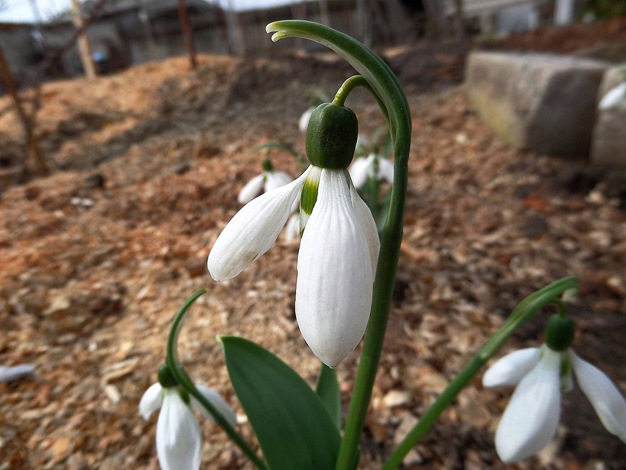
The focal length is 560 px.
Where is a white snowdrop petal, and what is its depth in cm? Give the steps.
Pixel: (333, 274)
Edge pixels: (333, 367), (334, 171)
Size in pixels = √((334 - 333)² + (367 - 171)²) = 196 px
Real size ≈ 2.5 cm
Distance from the camera = focal length · real size / size in pixels = 560 · 2.5 / 196 = 7.1 cm
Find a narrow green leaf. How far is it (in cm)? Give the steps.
Pixel: (330, 393)
Edge pixels: (322, 362), (339, 429)
Size in pixels = √((339 - 322)² + (429 - 362)²) = 69 px
Real size ≈ 1.5 cm
Distance from the camera = focal length · real size / size in pixels = 560 · 1.5 / 69 = 12.2 cm
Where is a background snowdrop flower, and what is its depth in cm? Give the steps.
Pixel: (263, 183)
Edge pixels: (237, 199), (283, 171)
Size in pixels = √((283 - 237)² + (199 - 171)²) = 54 px
Real size ≈ 1.9 cm
Distance from the camera = focal length · real size / size in pixels = 560 · 1.9 / 54 = 19.7 cm
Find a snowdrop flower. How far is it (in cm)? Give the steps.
Pixel: (320, 242)
Edge pixels: (316, 109), (327, 365)
Size in pixels = √((327 - 316)² + (365 - 109)²) = 256 px
Real size ≈ 3.5 cm
Distance from the camera = focal length · real size / size in pixels = 560 · 3.5 / 256 = 7.7 cm
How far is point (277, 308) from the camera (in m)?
0.206
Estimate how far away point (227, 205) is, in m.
0.299
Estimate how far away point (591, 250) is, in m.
0.240
